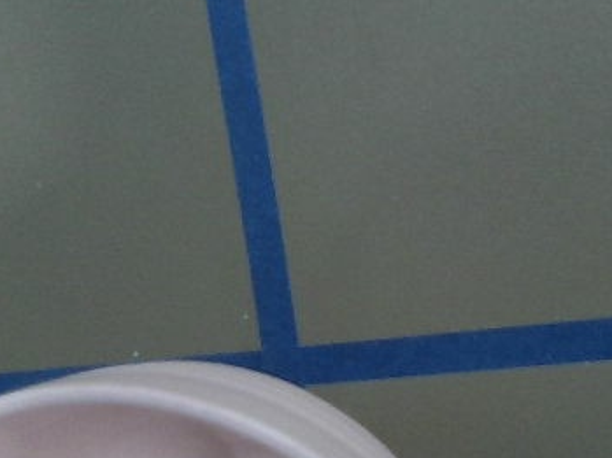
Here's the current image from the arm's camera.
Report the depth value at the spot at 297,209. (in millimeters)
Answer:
The spot at 297,209 sits about 201 millimeters away.
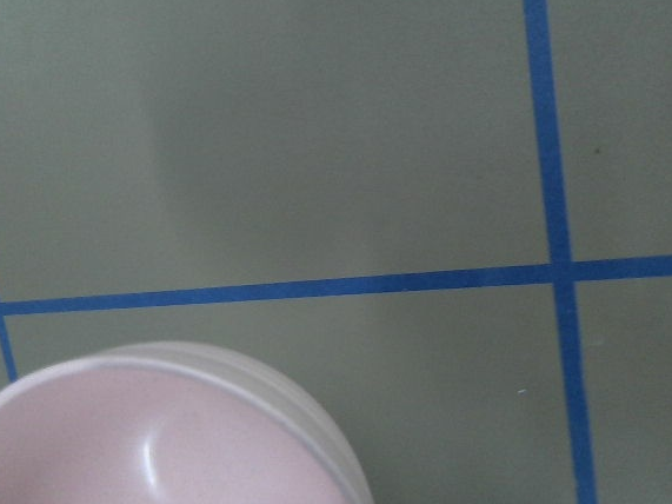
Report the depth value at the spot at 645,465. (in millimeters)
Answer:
The spot at 645,465 sits about 276 millimeters away.
